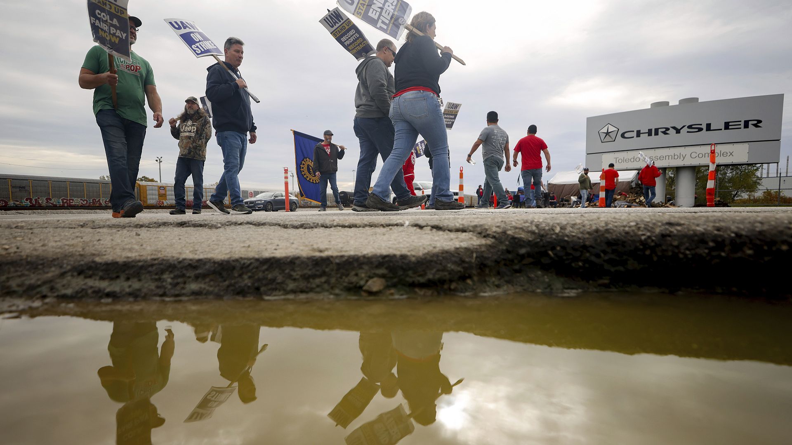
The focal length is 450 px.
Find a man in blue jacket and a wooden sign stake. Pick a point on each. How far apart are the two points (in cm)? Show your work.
Man in blue jacket: at (229, 124), depth: about 472.3 cm
Wooden sign stake: at (112, 72), depth: about 364.3 cm
Gap in the image plane: about 57.8 cm
Depth gap = 472.3 - 364.3 = 108.0 cm
Total distance = sqrt(gap in the image plane^2 + depth gap^2) = sqrt(57.8^2 + 108.0^2) = 122.5 cm
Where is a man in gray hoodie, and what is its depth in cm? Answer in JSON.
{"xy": [377, 126], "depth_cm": 460.7}
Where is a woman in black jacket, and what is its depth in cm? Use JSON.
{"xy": [418, 115], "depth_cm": 402.2}
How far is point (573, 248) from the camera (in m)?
2.389
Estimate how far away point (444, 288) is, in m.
2.247
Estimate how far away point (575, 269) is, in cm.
237.4
